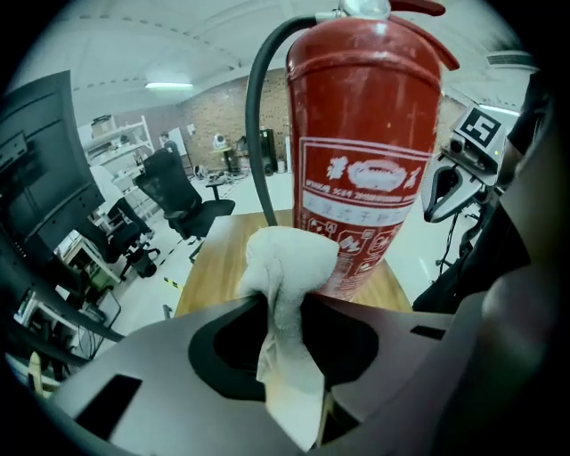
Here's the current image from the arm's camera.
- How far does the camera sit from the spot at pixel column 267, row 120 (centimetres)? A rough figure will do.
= 259
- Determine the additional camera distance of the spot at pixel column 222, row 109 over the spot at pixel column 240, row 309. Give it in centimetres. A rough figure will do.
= 245
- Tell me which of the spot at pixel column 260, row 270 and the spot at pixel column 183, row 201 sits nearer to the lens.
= spot at pixel column 260, row 270
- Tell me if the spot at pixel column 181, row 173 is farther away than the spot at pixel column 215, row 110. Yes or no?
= no
